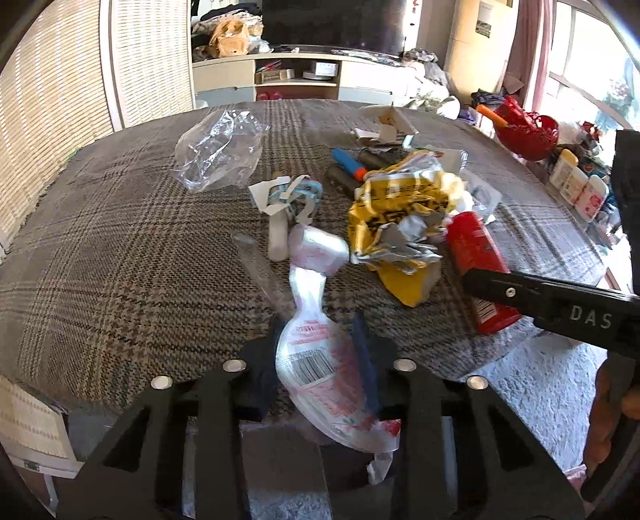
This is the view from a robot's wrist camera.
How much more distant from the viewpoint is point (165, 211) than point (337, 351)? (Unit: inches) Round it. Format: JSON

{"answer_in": 3}

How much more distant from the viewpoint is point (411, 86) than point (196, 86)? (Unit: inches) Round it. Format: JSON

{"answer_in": 9}

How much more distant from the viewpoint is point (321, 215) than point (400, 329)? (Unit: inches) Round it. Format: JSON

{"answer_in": 2}

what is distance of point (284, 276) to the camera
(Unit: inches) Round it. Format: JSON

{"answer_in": 6}

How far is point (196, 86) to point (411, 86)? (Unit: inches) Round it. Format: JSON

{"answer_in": 53}

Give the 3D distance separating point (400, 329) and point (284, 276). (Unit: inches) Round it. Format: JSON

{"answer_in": 3}

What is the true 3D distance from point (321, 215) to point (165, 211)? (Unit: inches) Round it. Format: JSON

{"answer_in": 5}

